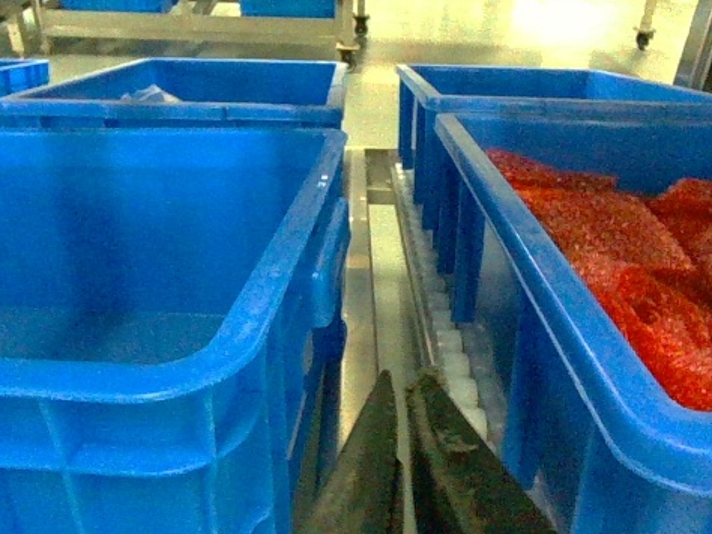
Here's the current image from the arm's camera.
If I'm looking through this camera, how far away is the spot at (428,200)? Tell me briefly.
The spot at (428,200) sits 0.698 m from the camera.
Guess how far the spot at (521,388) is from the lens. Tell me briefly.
The estimated depth of the spot at (521,388) from the camera is 0.302 m.
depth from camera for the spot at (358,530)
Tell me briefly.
Looking through the camera, the spot at (358,530) is about 0.067 m away.
